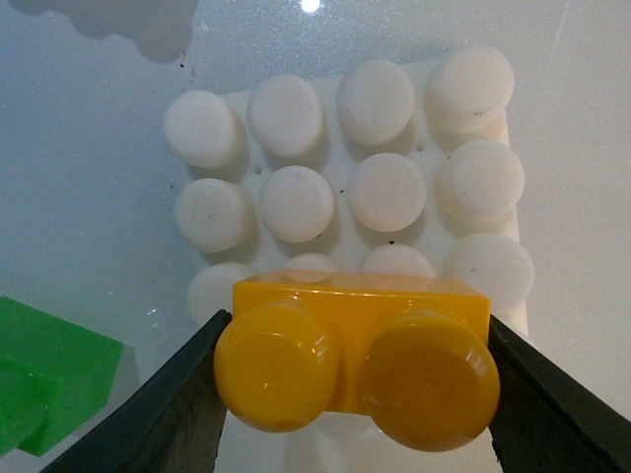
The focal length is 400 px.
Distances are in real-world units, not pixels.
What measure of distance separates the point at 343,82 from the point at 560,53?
8.6 centimetres

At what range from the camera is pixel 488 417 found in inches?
2.87

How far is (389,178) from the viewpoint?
0.426 ft

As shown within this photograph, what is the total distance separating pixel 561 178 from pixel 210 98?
0.134m

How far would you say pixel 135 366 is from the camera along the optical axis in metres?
0.173

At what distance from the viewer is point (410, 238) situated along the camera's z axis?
14.4 cm

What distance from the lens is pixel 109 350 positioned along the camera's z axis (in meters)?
0.165

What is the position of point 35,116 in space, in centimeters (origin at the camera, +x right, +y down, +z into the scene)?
(-12.5, -5.6, 17.4)

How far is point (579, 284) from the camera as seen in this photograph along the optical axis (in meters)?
0.150

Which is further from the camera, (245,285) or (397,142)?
(397,142)

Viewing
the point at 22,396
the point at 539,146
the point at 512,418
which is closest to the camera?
the point at 512,418

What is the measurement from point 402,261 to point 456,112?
0.172 ft

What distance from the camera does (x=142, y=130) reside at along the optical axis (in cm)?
16.8

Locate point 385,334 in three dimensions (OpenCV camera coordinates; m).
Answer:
(0.014, 0.018, 0.076)

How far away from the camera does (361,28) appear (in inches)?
6.09

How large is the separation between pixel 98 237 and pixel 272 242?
3.28 inches

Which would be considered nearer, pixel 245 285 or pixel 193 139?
pixel 245 285

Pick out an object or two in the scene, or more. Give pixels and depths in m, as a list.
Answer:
- small yellow-orange two-stud plastic brick (355,360): 0.086 m
- green plastic brick (49,378): 0.135 m
